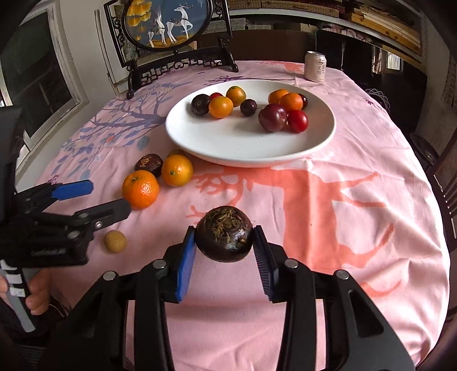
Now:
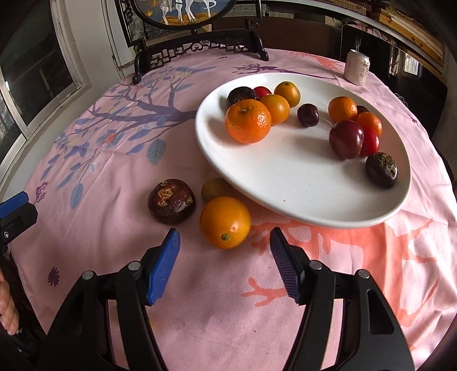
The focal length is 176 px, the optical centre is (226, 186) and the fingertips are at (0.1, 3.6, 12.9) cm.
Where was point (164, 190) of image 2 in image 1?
[144, 159]
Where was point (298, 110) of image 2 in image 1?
[240, 105]
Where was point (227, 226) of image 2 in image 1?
[175, 167]
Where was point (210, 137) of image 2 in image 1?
[175, 127]
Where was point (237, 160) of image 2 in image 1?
[190, 137]
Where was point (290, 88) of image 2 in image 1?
[236, 90]
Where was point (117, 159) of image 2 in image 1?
[116, 151]
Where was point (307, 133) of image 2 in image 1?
[247, 120]
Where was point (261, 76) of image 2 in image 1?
[219, 84]
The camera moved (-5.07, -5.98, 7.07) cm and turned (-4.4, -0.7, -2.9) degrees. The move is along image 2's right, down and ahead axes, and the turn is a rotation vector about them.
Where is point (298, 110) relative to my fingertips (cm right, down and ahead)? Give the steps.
Same point in image 1: (240, 105)
Lens distortion: too large to triangulate
Depth ≈ 17.8 cm
Right of the camera ≈ 8.4 cm
Down from the camera ≈ -8.8 cm
Offset = (right, down, depth) - fingertips = (8.4, -8.8, 17.8) - (0.1, 3.6, 12.9) = (8.3, -12.4, 4.9) cm
Between the fingers? no
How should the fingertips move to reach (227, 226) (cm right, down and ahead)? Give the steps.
Same point in image 1: (175, 167)
Lens distortion: small
Without the rotation = (175, 167) rotated by (4.4, 0.7, 2.9) degrees = (178, 151)
Parallax in y = 151 - 226 = -75 px
Pixels from centre = 151 - 186 = -35 px
Depth = (focal length · move down - pixels from centre · move ahead) / parallax = (176 · (-5.98) - (-35) · 7.07) / (-75) = (-1052.48 - (-247.45)) / (-75) = -805.03 / (-75) = 10.7 cm
Right of the camera = (x - centre x) · depth / focal length = (227 - 226) · 10.7 / 176 = 0.1 cm
Down from the camera = (y - centre y) · depth / focal length = (226 - 186) · 10.7 / 176 = 2.4 cm
Offset = (right, down, depth) - fingertips = (0.1, 2.4, 10.7) - (0.1, 3.6, 12.9) = (0.0, -1.2, -2.2) cm
Between the fingers? maybe
